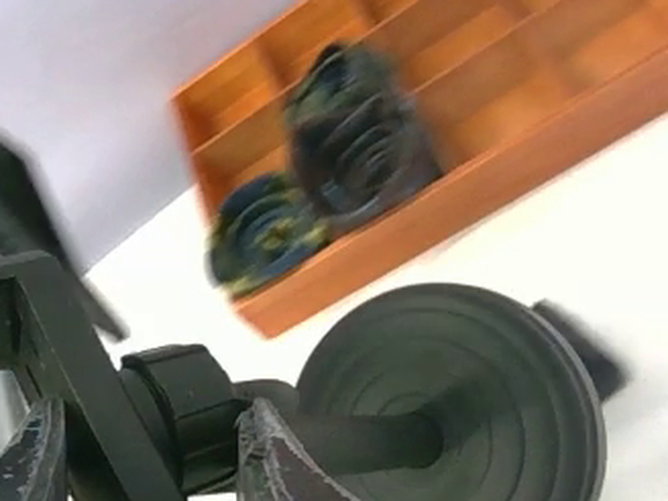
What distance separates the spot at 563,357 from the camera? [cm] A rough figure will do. 31cm
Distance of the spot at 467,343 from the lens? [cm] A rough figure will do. 33cm
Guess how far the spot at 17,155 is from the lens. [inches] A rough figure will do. 11in
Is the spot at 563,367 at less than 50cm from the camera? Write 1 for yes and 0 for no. 1
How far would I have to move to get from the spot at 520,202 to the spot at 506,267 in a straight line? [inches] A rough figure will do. 2in
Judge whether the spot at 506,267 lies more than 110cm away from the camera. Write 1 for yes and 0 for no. 0
